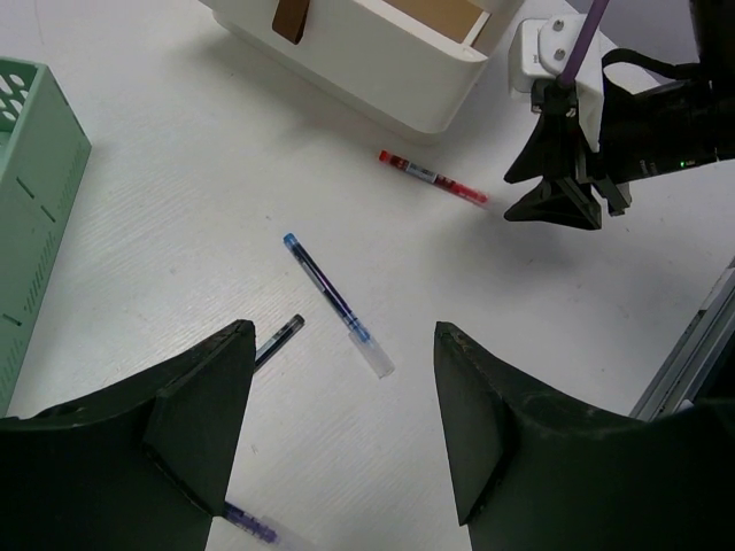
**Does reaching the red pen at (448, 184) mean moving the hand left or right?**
Right

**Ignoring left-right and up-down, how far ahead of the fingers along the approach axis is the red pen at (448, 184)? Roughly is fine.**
Around 27 cm

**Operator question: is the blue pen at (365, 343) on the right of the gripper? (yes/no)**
Yes

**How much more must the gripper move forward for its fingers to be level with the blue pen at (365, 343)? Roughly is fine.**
Around 11 cm

